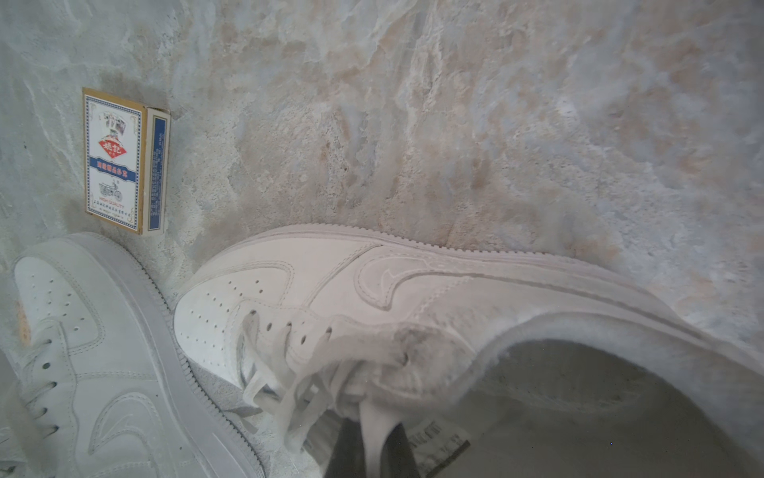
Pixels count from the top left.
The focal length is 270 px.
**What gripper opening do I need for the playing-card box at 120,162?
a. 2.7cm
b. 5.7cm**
b.

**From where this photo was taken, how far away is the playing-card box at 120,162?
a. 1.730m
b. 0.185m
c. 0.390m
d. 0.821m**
b.

